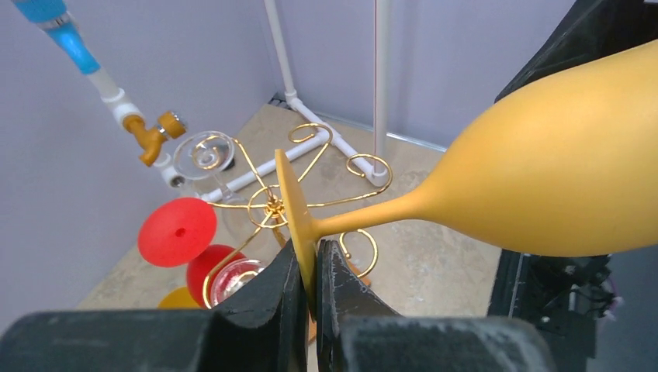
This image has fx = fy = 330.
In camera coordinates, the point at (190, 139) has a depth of 38.8 centimetres.
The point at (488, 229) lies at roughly 13.2 centimetres from the camera.
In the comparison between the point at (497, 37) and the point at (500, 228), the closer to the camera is the point at (500, 228).
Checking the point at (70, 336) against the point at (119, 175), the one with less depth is the point at (70, 336).
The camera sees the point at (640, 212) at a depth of 10.8 centimetres.
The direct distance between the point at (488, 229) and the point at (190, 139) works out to 35.2 centimetres.
